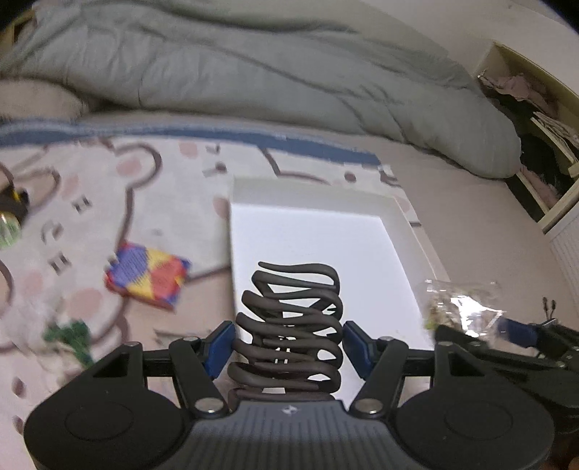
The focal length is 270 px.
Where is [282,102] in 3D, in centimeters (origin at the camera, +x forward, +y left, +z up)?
(54.7, 1.5, 37.5)

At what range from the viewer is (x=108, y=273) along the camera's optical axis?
255mm

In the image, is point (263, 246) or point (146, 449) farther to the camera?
point (263, 246)

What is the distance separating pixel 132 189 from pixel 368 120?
602 mm

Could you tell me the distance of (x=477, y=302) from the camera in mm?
171

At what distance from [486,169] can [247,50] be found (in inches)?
35.78

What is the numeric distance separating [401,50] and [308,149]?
713mm

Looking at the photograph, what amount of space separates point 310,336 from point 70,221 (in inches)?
14.45

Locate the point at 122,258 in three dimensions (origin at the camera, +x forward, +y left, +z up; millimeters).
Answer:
(271, 193, 6)

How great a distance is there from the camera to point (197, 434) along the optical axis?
4.9 centimetres

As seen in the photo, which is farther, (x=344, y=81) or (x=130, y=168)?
(x=344, y=81)

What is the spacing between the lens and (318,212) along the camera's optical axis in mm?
420

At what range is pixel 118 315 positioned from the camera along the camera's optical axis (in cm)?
24.5

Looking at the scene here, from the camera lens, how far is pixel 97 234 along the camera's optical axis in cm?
29.0

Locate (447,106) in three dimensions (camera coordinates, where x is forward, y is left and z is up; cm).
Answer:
(69.4, -54.5, 54.2)

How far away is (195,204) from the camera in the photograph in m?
0.36

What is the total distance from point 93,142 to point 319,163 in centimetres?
43.2

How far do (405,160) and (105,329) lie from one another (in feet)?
2.49

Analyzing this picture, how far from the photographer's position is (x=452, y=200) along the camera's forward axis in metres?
0.62

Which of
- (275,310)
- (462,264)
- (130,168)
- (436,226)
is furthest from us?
(436,226)

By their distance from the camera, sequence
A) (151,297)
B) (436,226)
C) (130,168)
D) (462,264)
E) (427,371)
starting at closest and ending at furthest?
(427,371)
(151,297)
(130,168)
(462,264)
(436,226)

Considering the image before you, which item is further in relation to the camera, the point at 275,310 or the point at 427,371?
the point at 275,310

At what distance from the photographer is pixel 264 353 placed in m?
0.12
